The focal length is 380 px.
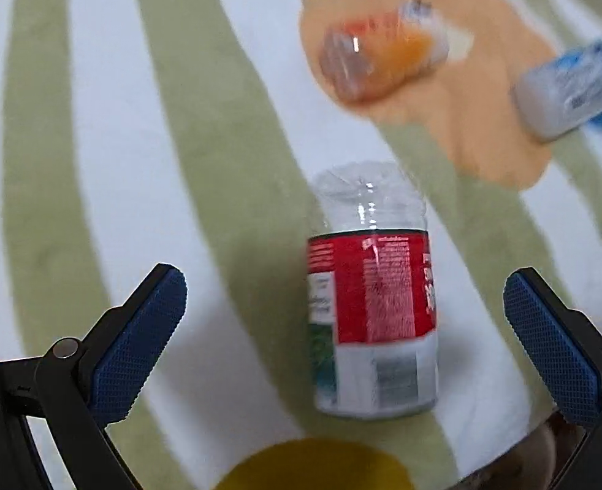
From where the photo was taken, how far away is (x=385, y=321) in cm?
16.2

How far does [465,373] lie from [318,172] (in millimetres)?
159

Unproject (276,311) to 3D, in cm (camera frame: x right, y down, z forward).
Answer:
(-1.4, 3.8, 21.1)

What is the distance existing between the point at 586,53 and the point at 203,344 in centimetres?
35.6

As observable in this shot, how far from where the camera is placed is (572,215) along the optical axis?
243mm

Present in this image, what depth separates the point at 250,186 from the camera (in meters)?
0.226

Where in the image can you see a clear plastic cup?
[371,301]

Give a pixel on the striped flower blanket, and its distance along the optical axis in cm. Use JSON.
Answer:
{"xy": [57, 129], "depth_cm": 22.5}

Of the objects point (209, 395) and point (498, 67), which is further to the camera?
point (498, 67)

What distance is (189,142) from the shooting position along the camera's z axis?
23.0 centimetres

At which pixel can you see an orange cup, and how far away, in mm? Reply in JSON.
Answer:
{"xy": [382, 56], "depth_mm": 222}

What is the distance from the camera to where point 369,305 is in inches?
6.44

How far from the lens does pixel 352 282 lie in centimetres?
16.7

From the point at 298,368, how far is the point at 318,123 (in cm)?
15.8

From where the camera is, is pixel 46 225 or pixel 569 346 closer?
pixel 569 346

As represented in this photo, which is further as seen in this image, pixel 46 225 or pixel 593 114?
pixel 593 114

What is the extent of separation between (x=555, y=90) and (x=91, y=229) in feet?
1.099

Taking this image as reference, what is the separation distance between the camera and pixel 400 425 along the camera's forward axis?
0.674 ft

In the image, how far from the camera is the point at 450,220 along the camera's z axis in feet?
0.763

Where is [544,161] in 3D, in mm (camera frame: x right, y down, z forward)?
(196, -60, 255)
